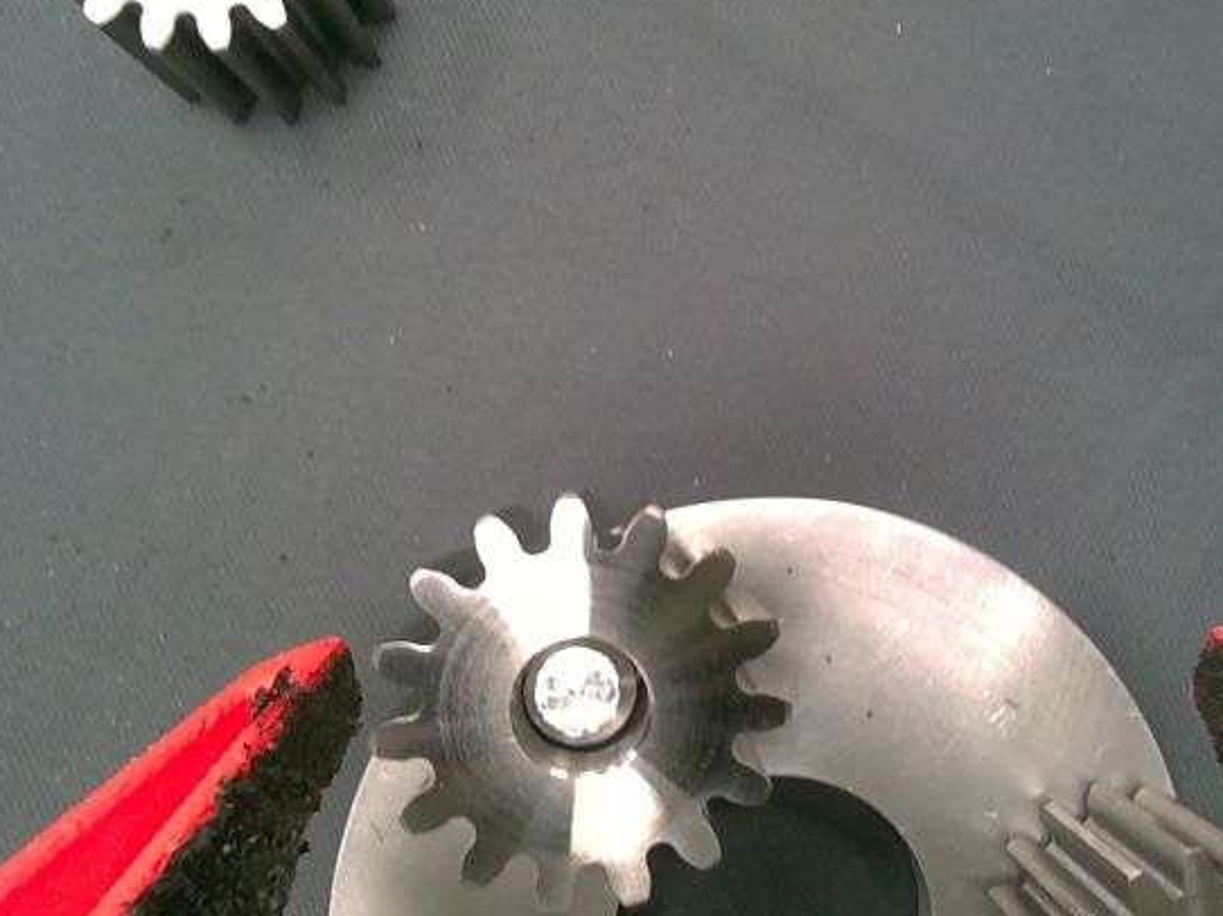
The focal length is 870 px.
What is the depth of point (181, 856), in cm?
6.5
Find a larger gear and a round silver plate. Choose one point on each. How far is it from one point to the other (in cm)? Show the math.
Larger gear: pixel (581, 718), depth ≈ 10.8 cm
Round silver plate: pixel (951, 696), depth ≈ 13.7 cm
Difference across the image ≈ 5.5 cm
Depth difference = 13.7 - 10.8 = 2.9 cm
Total distance = sqrt(difference across the image^2 + depth difference^2) = sqrt(5.5^2 + 2.9^2) = 6.2 cm
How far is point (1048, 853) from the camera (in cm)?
13.1
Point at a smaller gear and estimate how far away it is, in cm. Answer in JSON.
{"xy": [1140, 899], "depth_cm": 11.4}
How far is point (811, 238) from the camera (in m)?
0.145
